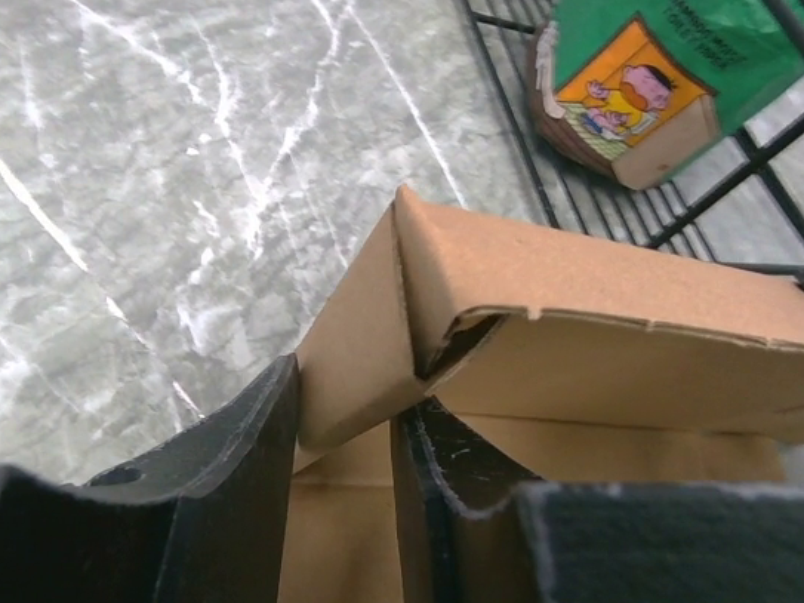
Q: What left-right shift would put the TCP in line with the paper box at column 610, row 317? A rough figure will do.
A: About 4 centimetres right, I think.
